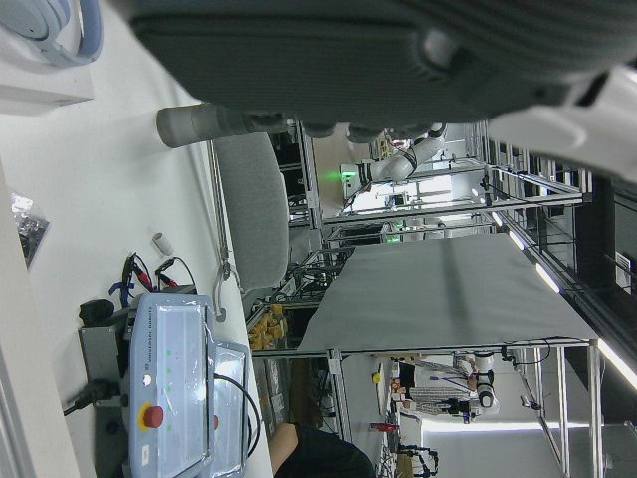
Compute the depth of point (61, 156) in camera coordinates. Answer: 27.0 in from the camera.
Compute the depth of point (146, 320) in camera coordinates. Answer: 26.9 in from the camera.
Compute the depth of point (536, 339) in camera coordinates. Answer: 74.8 in from the camera.
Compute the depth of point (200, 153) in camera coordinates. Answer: 42.7 in from the camera.
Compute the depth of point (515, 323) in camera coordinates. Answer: 82.5 in from the camera.
